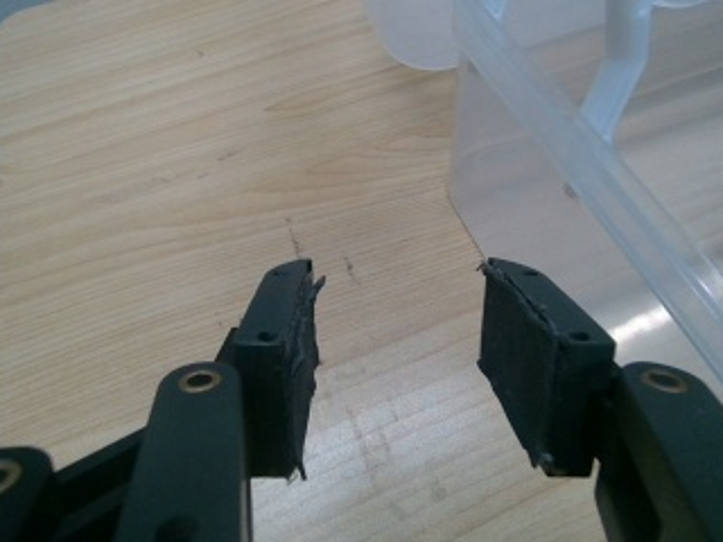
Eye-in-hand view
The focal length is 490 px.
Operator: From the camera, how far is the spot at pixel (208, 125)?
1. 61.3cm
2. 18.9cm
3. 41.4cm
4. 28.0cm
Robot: 4. 28.0cm
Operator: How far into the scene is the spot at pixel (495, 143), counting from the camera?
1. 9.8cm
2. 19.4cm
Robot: 2. 19.4cm
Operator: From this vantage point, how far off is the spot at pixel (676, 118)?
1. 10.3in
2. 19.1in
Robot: 1. 10.3in
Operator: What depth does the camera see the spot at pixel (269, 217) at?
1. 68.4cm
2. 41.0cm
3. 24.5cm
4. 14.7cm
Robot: 3. 24.5cm
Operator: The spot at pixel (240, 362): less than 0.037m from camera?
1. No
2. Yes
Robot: 1. No
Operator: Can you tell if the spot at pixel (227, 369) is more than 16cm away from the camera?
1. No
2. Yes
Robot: 1. No
